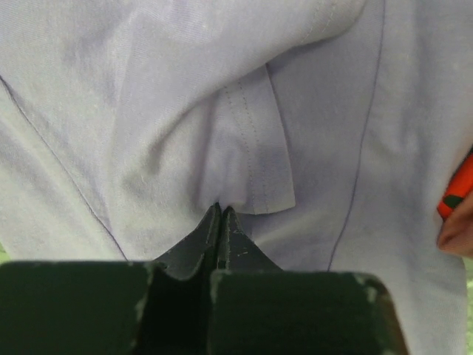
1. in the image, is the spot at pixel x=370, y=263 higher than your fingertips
no
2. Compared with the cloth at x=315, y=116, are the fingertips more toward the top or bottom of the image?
bottom
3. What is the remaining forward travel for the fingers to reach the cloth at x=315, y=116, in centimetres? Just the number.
2.5
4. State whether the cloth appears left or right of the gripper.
right
